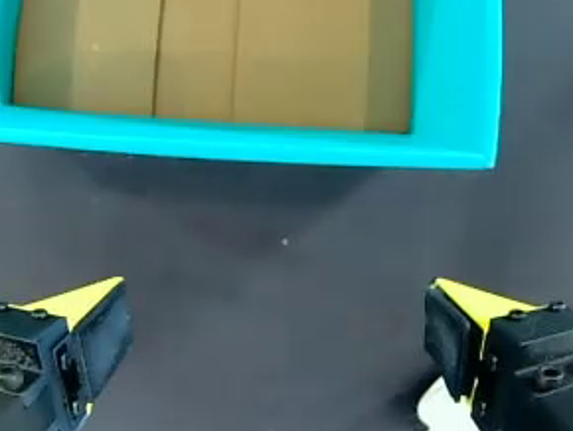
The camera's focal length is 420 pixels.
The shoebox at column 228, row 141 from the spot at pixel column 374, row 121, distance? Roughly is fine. ~16 cm
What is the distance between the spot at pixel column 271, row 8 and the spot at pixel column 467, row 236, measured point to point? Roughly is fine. ~27 cm
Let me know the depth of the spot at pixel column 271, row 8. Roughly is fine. ~31 cm
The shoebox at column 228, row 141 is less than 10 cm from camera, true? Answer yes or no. no
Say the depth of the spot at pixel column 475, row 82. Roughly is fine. ~21 cm
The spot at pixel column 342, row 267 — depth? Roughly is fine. ~37 cm
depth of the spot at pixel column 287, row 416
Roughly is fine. ~41 cm
